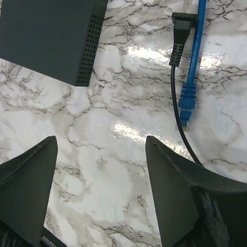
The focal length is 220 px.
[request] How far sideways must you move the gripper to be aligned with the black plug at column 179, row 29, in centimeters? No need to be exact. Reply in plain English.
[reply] Should be 6 cm to the right.
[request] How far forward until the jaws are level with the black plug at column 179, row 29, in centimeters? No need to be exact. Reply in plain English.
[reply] Roughly 8 cm ahead of the tips.
